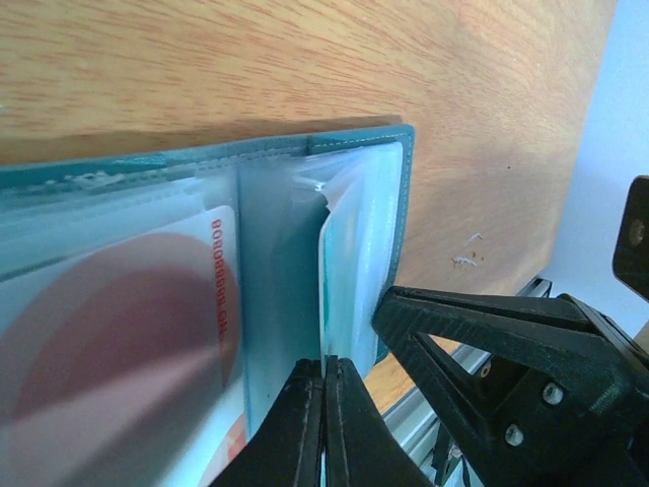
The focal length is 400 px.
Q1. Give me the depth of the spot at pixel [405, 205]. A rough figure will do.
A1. ~160mm

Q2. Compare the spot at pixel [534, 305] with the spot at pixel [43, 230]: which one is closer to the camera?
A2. the spot at pixel [43, 230]

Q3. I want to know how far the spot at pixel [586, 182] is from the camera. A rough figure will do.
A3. ~540mm

